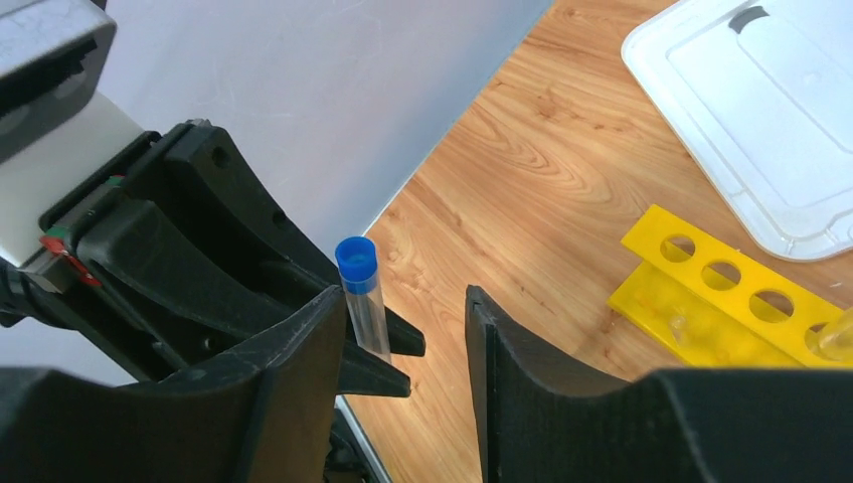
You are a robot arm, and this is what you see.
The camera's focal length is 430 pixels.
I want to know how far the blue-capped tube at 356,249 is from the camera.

136 mm

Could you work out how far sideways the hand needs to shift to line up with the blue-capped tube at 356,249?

15 mm left

